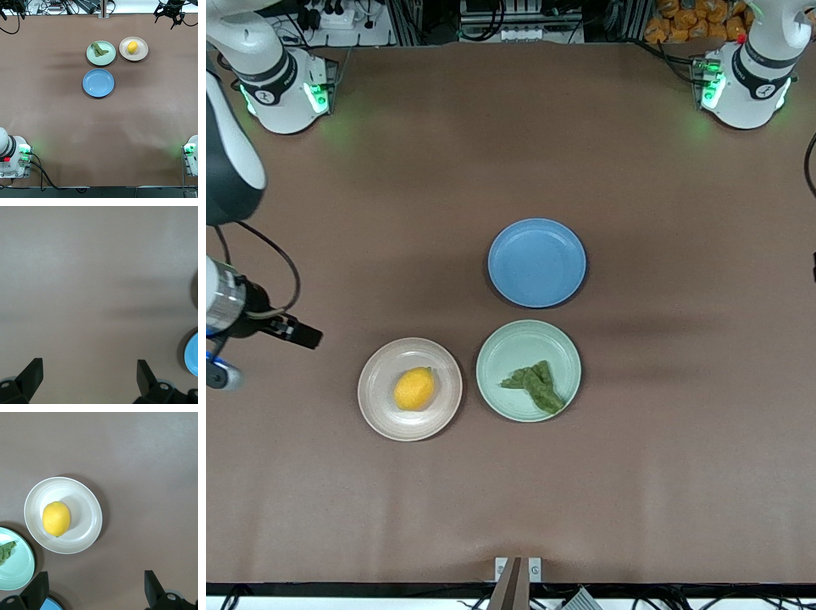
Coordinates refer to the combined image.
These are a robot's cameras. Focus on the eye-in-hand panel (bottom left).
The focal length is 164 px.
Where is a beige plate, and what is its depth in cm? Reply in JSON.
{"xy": [86, 517], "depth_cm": 41.0}
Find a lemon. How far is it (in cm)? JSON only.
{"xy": [56, 518], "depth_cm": 36.0}
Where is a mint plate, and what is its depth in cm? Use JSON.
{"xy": [15, 571], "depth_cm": 47.4}
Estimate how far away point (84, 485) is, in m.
0.371
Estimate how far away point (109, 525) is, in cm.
42.1
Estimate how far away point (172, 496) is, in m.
0.386
